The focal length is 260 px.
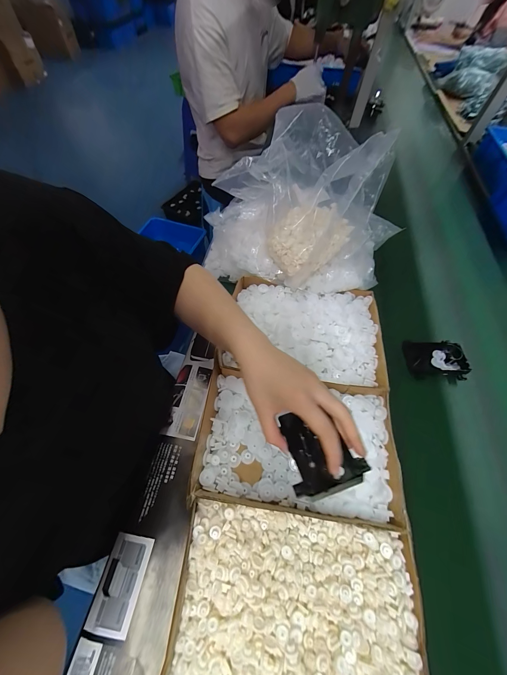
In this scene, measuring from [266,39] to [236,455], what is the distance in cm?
120.0

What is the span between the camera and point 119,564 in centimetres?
31.1

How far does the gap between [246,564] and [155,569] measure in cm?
11.3

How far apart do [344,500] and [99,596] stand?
309 mm

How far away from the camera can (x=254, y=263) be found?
0.508m

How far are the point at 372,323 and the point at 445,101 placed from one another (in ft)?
4.183

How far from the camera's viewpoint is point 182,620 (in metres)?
0.268

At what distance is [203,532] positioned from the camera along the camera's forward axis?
1.002 ft

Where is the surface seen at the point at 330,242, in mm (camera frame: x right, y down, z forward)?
(141, -174, 474)

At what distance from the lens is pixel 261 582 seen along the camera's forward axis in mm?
289

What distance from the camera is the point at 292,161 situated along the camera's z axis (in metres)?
0.438

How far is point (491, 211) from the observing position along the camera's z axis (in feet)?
2.202

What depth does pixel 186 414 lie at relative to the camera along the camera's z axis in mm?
408

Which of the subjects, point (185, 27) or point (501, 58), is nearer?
point (185, 27)

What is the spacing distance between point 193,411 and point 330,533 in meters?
0.247

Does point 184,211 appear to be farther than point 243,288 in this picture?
Yes

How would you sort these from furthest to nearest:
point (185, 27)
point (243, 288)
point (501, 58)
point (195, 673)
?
point (501, 58)
point (185, 27)
point (243, 288)
point (195, 673)

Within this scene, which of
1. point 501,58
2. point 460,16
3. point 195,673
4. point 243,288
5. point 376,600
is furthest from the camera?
point 460,16

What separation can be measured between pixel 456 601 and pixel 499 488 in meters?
0.239

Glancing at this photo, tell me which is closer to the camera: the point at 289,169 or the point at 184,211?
the point at 289,169

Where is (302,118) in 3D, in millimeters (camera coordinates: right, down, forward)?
(87, -388, 457)

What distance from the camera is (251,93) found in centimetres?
79.4

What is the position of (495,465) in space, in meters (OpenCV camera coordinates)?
(0.528, 0.279, 0.564)
